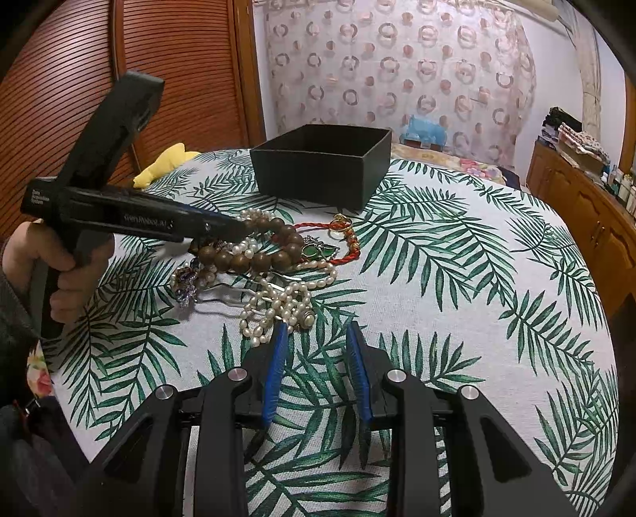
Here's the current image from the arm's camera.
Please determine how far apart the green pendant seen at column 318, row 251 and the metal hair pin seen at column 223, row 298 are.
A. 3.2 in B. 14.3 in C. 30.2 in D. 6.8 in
A.
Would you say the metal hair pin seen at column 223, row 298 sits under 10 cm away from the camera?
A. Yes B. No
B.
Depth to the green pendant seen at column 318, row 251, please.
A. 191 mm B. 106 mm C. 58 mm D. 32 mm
A.
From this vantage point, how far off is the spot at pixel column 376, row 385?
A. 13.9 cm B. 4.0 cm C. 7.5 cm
C.
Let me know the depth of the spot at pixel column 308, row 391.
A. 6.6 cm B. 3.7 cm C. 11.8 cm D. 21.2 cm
C.
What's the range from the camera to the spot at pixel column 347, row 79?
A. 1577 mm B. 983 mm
A.
